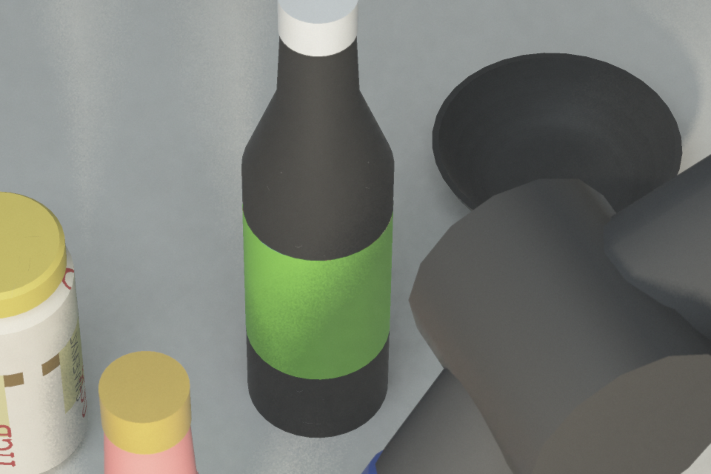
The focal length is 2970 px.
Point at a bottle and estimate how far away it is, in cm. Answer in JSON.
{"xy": [318, 232], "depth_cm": 115.0}
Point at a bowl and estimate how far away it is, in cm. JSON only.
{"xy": [555, 129], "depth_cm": 136.0}
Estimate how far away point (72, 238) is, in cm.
132.1
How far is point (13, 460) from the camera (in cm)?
121.8
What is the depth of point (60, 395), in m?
1.20
